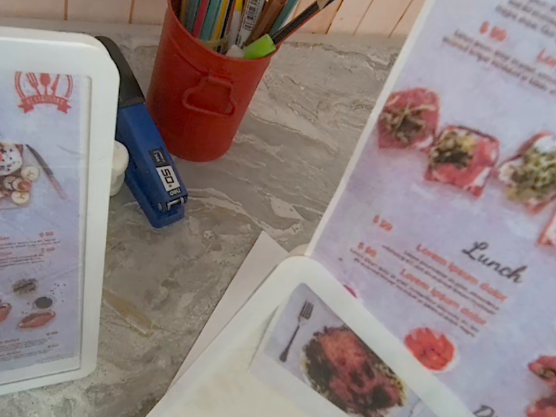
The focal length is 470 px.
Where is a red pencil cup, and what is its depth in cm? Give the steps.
Position in the image: (201, 90)
Edge pixels: (155, 56), (250, 100)
Size in pixels = √((250 - 155)² + (100 - 56)²) = 105 px
Physical size ≈ 8.2 cm
Distance = focal length · physical size / size in pixels = 470 · 8.2 / 105 = 36.7 cm
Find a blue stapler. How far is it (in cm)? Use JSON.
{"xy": [149, 175], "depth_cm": 37.3}
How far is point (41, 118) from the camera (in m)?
0.183
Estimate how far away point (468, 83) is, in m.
0.138
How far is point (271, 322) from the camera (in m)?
0.184
